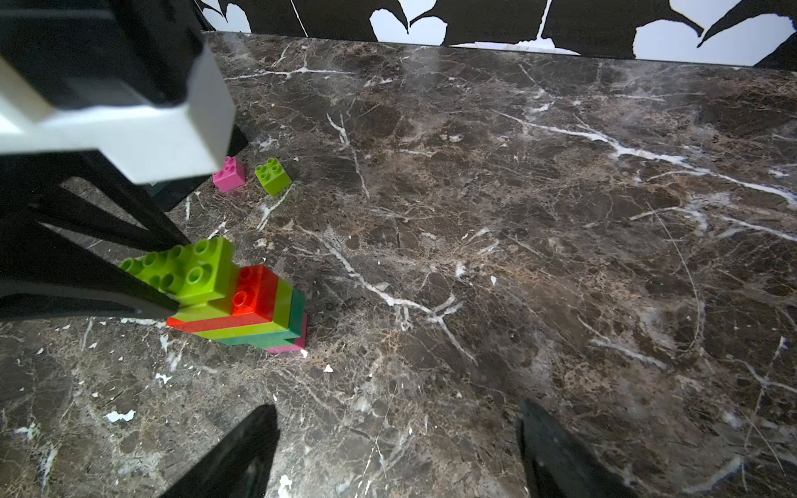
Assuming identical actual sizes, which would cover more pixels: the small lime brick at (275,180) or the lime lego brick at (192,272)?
the lime lego brick
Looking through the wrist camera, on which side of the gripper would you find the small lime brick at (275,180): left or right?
left
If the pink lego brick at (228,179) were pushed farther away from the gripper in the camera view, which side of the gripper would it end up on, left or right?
left
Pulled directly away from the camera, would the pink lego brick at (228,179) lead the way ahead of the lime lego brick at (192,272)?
yes
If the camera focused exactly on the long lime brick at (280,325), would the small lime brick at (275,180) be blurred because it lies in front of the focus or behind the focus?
behind the focus
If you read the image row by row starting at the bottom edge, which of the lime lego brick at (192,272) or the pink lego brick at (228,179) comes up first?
the lime lego brick
